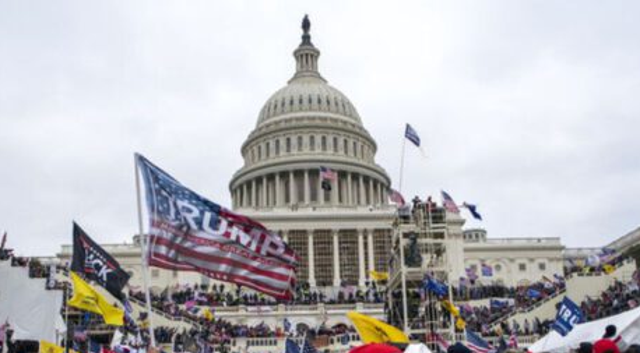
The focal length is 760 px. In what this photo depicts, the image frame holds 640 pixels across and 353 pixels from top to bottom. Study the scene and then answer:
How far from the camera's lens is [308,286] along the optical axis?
255 feet

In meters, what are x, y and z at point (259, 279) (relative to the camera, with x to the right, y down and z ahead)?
(-1.14, 1.93, 14.21)

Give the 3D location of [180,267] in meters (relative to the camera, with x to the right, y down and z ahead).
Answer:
(-2.59, 1.69, 14.14)

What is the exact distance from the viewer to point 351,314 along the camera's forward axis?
36.7ft

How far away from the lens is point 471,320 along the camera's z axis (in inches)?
2066

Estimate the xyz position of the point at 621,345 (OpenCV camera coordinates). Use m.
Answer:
(4.24, 2.38, 10.70)

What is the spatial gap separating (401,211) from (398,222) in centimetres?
97

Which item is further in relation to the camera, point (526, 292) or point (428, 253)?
point (526, 292)

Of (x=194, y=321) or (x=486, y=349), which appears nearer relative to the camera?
(x=486, y=349)

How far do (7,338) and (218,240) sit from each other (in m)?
17.9

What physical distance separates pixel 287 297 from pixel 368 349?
10.0m

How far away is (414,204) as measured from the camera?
1817 inches

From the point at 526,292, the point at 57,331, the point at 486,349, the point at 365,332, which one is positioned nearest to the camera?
the point at 365,332

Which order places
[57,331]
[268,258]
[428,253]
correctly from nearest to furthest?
[268,258] < [57,331] < [428,253]

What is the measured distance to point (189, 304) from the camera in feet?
174

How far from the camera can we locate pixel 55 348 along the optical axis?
20484 millimetres

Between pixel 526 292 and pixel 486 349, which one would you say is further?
pixel 526 292

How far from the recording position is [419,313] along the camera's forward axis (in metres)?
41.9

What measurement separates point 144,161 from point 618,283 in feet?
142

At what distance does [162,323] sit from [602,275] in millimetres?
33331

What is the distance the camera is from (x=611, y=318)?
52.6 feet

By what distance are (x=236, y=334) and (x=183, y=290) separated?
24.4 meters

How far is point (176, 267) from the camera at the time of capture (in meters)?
14.1
